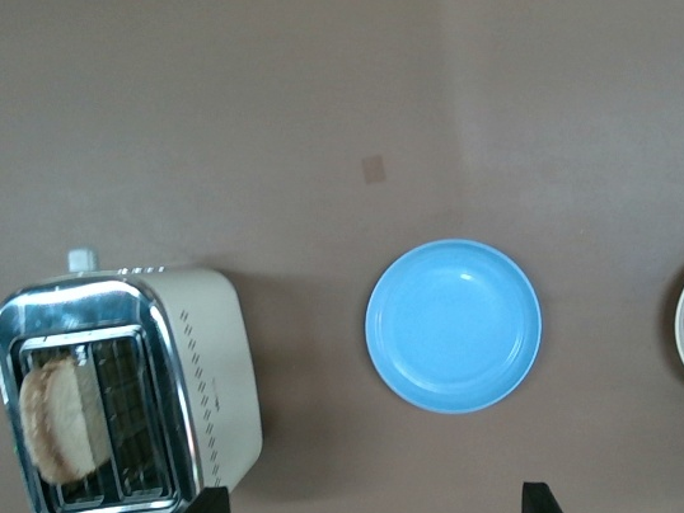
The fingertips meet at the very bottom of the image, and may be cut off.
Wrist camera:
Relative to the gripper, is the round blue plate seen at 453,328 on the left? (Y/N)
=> N.
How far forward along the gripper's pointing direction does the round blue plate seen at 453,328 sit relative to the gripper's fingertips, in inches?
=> 16.3 inches.
